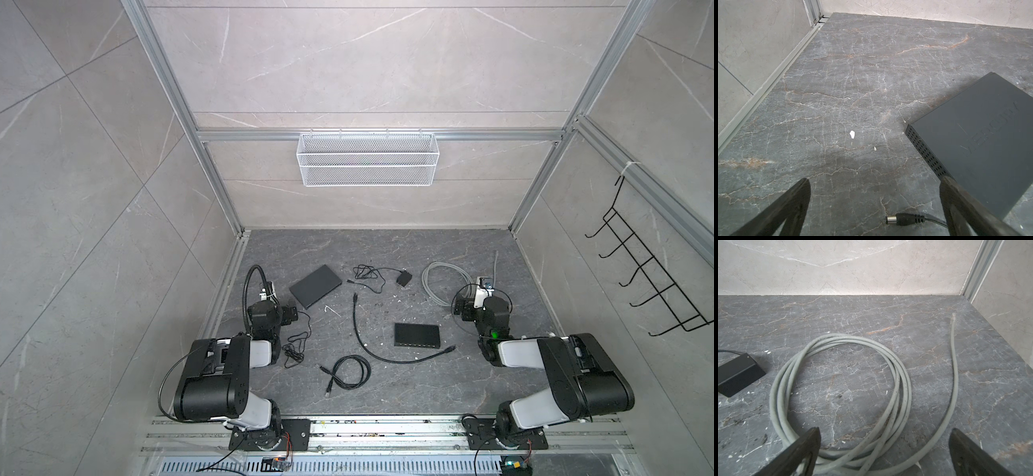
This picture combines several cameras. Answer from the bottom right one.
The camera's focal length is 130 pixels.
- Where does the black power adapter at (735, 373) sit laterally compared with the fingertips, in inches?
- 8.1in left, more or less.
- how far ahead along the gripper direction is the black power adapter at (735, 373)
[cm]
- That'd be 9.5cm.
